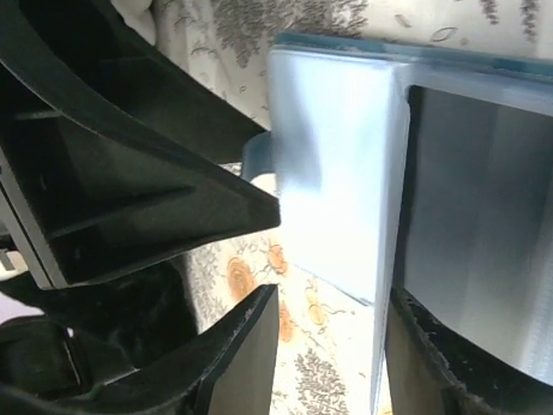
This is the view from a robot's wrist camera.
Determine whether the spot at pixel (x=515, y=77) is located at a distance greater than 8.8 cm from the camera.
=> Yes
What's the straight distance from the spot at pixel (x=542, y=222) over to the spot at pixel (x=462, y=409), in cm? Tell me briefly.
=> Roughly 8.7 cm.
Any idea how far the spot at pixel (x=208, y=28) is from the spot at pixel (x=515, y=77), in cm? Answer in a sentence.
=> My estimate is 19.6 cm.
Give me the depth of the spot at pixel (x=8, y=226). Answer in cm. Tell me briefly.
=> 17.0 cm or so.
